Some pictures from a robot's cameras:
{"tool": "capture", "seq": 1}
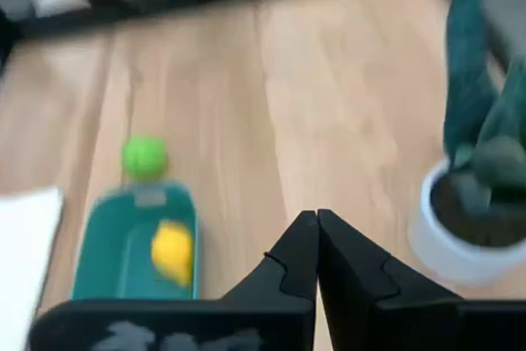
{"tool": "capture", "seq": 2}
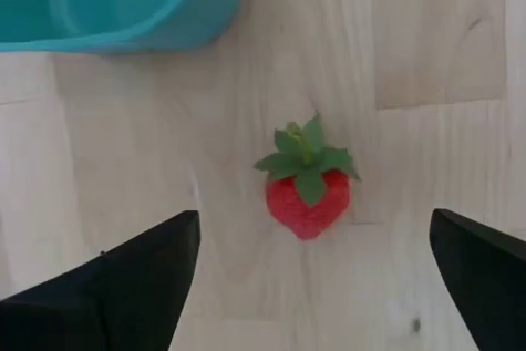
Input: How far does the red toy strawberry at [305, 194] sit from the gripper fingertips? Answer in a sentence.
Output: From the fingertips, the distance to the red toy strawberry at [305, 194] comes to 0.5 inches.
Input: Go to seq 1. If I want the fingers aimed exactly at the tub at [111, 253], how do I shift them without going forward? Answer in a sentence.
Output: The end effector points straight at the tub at [111, 253] after shifting 7.3 inches to the left and 6.3 inches down.
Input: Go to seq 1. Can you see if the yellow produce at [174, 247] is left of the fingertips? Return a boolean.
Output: true
